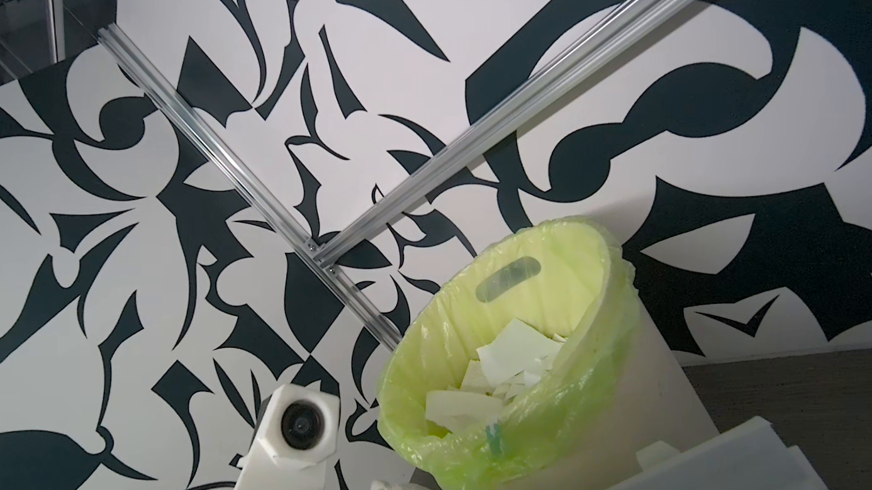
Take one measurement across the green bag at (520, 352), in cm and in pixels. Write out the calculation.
True size ≈ 22.9 cm
Endpoints: (421, 467), (617, 242)
Size in the image = √((617 − 421)² + (467 − 242)²) = 298 px
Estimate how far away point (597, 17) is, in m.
0.403
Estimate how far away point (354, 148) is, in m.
0.655
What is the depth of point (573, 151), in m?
0.501
